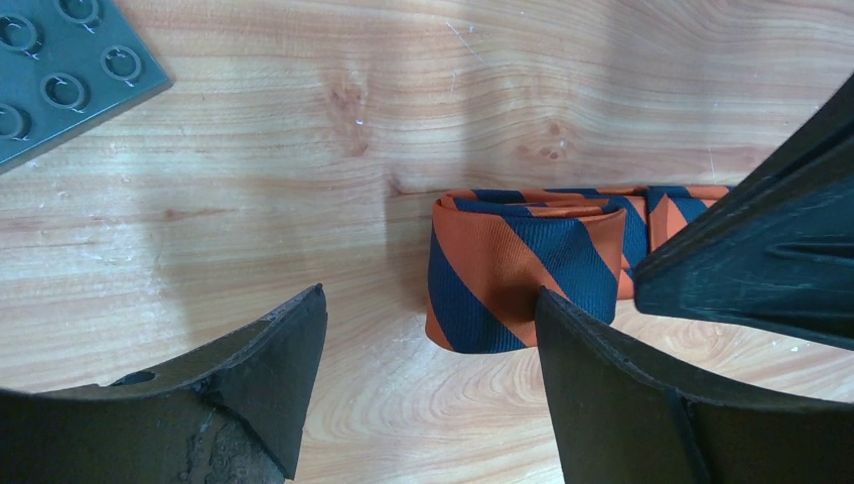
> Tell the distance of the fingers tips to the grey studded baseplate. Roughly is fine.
The fingertips are 120 millimetres from the grey studded baseplate.
